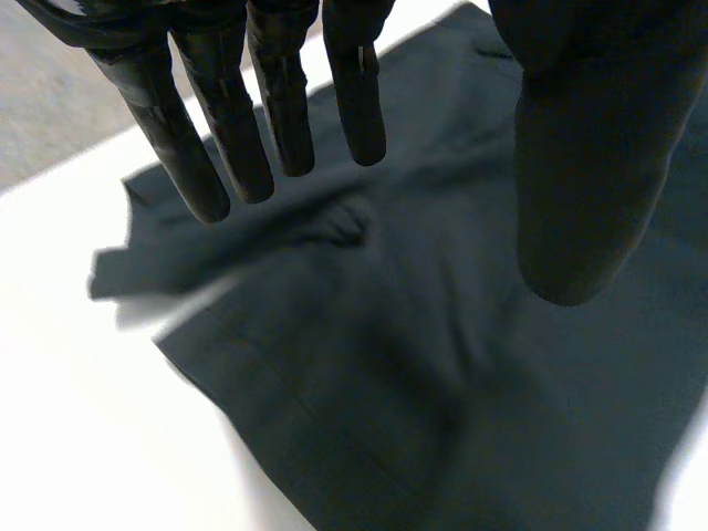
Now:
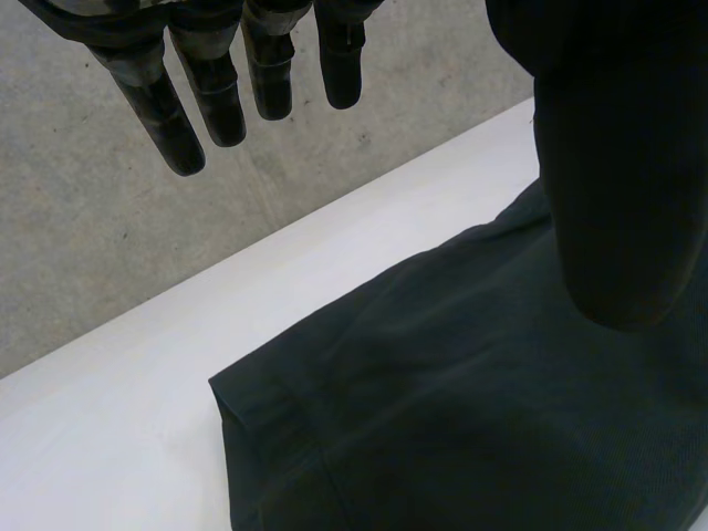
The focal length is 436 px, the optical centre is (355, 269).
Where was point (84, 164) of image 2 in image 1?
out of view
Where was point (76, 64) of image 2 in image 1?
out of view
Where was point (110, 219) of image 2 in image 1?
[40, 62]
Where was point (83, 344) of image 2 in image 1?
[32, 186]
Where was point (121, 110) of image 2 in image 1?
out of view
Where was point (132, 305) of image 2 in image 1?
[75, 153]
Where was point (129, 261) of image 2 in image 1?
[68, 108]
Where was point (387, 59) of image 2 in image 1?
out of view
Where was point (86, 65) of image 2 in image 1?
out of view
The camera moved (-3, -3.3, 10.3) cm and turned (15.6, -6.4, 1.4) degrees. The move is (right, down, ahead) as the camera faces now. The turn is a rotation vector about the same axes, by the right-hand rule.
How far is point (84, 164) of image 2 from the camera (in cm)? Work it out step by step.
Same point in image 1: out of view, so can't triangulate
Depth ≈ 58.7 cm
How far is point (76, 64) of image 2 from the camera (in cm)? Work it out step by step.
Same point in image 1: out of view, so can't triangulate
Depth ≈ 56.0 cm
